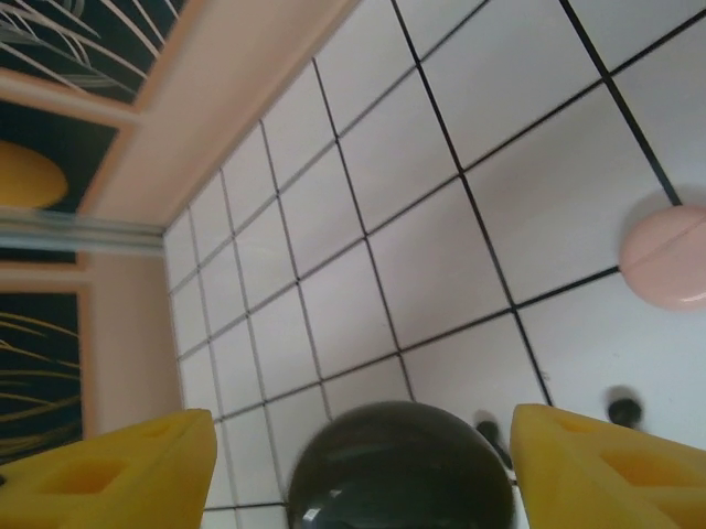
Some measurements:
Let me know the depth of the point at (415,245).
Approximately 33.1 cm
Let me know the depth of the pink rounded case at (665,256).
Approximately 20.0 cm
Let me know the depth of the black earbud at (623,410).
Approximately 22.3 cm
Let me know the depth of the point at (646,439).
Approximately 7.1 cm
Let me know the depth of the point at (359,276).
Approximately 37.3 cm
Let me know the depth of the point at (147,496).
Approximately 6.6 cm
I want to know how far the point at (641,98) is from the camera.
Approximately 22.7 cm
